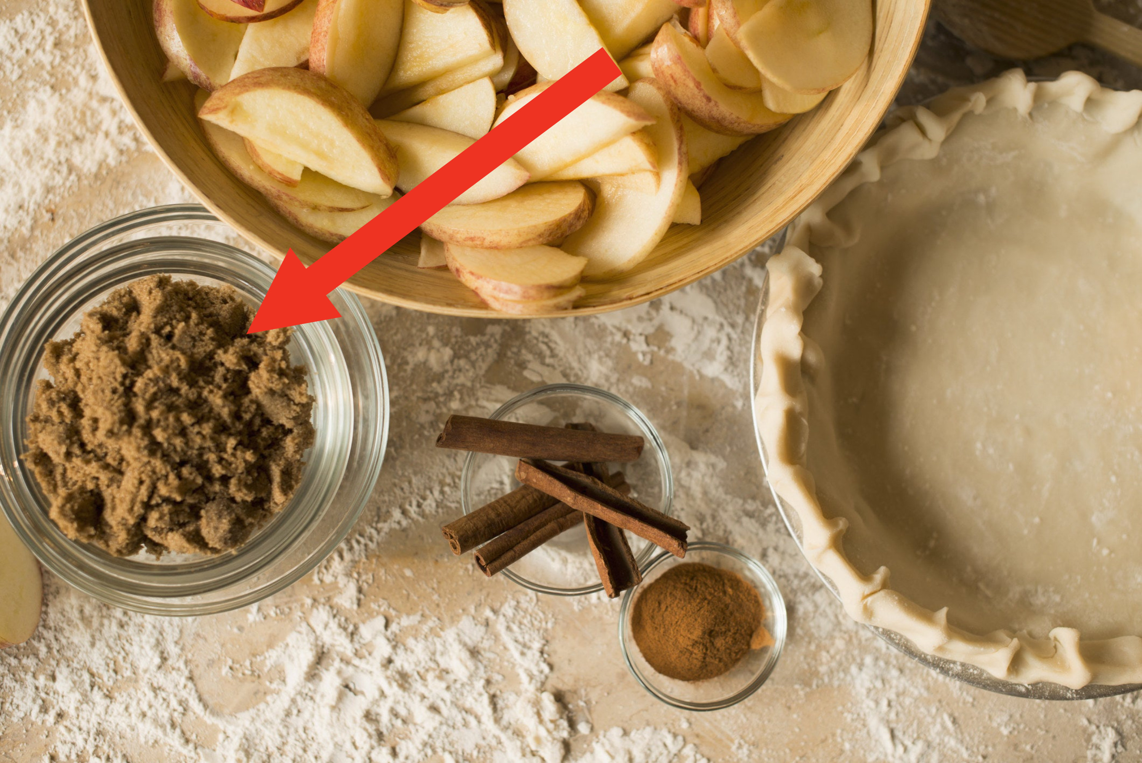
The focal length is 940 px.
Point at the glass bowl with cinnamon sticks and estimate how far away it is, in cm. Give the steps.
Location: (568, 535)
Opposite edges: (547, 592), (588, 386)
Size in the image = √((588 - 547)² + (592 - 386)²) = 210 px
Physical size ≈ 8.8 cm
Depth = focal length · physical size / size in the image = 940 · 8.8 / 210 = 39.4 cm
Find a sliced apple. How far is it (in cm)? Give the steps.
Location: (633, 200)
Opposite edges: (601, 276), (674, 104)
Size in the image = √((674 - 601)² + (276 - 104)²) = 187 px
Physical size ≈ 6.2 cm
Depth = focal length · physical size / size in the image = 940 · 6.2 / 187 = 31.2 cm
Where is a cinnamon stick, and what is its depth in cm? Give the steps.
Location: (537, 441)
Opposite edges: (441, 432), (642, 448)
Size in the image = √((642 - 441)² + (448 - 432)²) = 202 px
Physical size ≈ 8.0 cm
Depth = focal length · physical size / size in the image = 940 · 8.0 / 202 = 37.2 cm
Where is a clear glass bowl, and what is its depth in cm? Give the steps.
Location: (572, 544)
Opposite edges: (540, 592), (595, 388)
Size in the image = √((595 - 540)² + (592 - 388)²) = 211 px
Physical size ≈ 8.8 cm
Depth = focal length · physical size / size in the image = 940 · 8.8 / 211 = 39.2 cm
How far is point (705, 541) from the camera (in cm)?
39.6
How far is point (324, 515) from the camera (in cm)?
36.7
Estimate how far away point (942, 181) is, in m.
0.366
